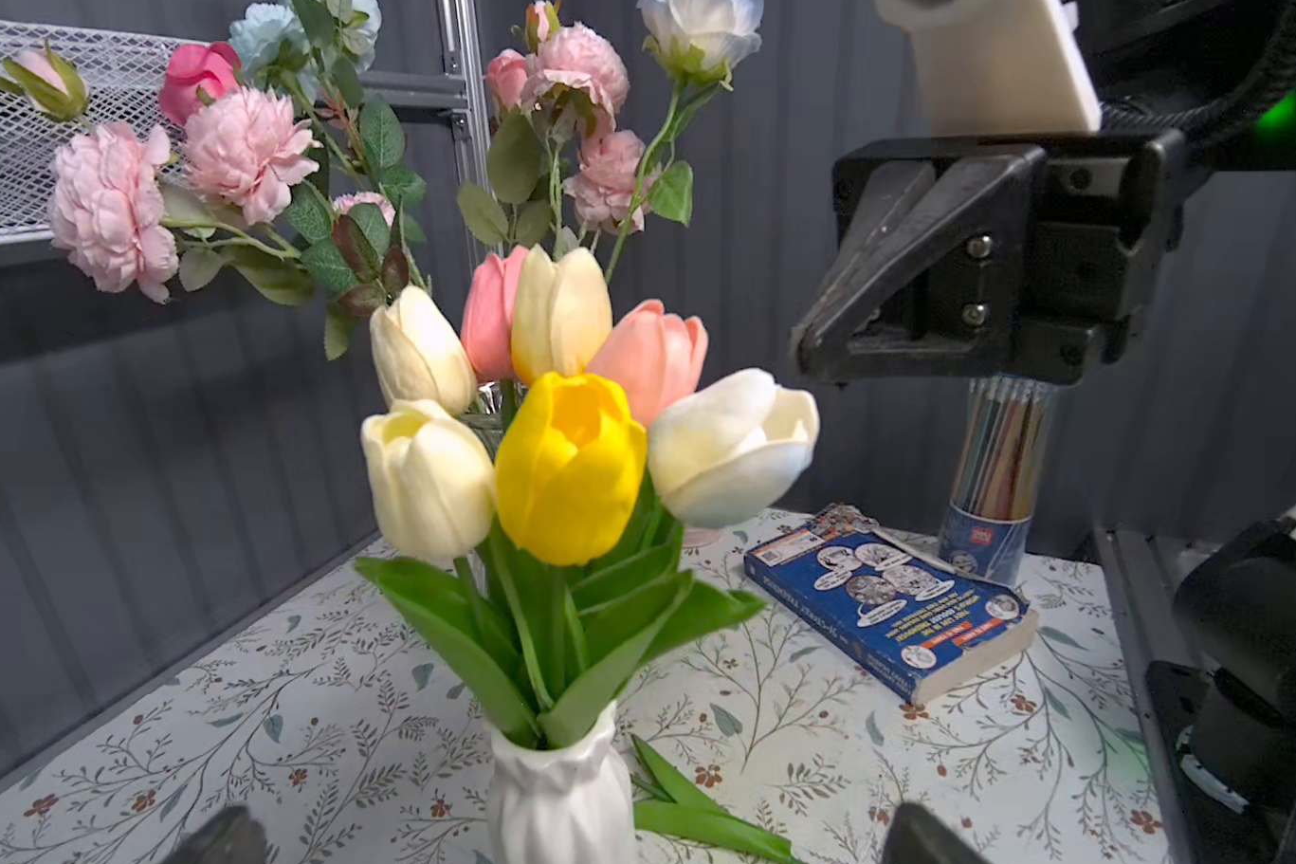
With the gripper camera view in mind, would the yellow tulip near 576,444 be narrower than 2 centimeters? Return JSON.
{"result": false}
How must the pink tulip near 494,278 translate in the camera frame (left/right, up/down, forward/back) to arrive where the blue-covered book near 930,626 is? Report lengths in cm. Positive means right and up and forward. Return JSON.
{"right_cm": 31.0, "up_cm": -17.8, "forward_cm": 26.8}
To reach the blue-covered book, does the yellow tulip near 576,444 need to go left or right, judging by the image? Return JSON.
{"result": "right"}
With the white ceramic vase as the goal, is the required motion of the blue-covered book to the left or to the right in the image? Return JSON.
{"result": "left"}
